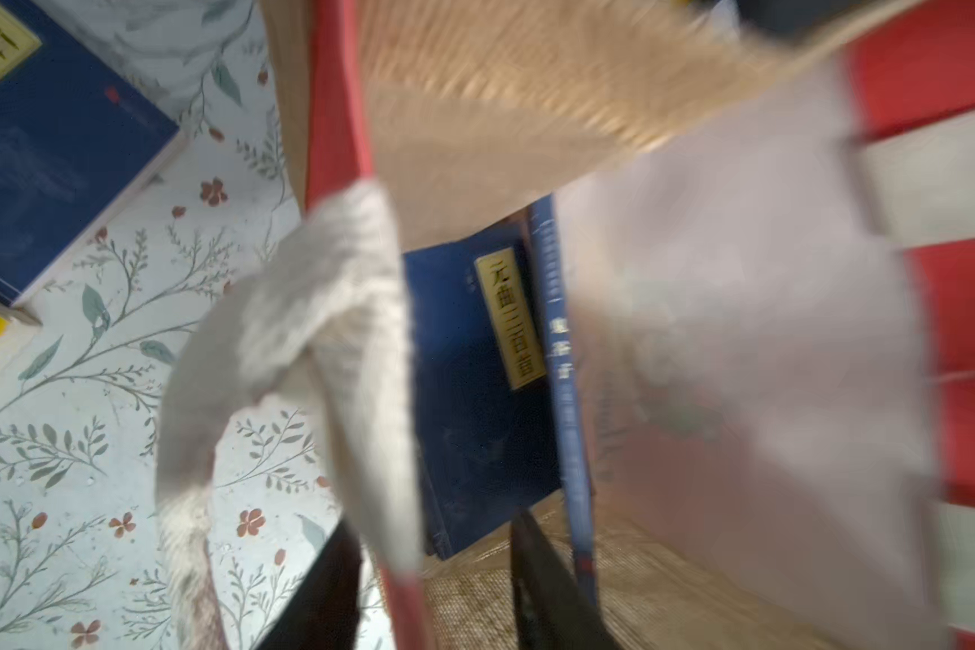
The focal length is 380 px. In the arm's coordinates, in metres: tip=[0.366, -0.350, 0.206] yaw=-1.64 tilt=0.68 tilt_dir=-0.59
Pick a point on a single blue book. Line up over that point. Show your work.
Single blue book: at (8, 147)
Going straight down, the gripper lands at: (334, 417)
Offset right in the image ≈ -0.180 m
Offset up in the image ≈ 0.148 m
Image right, in the arm's axes = (cos(yaw), sin(yaw)) = (cos(-1.64), sin(-1.64)) = (-0.069, -0.998)
Image up, in the arm's axes = (-sin(yaw), cos(yaw)) = (0.998, -0.069)
Move = offset right × image right + offset up × image up = -0.180 × (-0.069, -0.998) + 0.148 × (0.998, -0.069) = (0.160, 0.169) m
Target = tip + move = (0.366, -0.350) + (0.160, 0.169) = (0.526, -0.181) m
Distance to move = √(0.160² + 0.169²) = 0.233 m
Lined up before the move (within 0.02 m)? 0.233 ≥ 0.02, so no
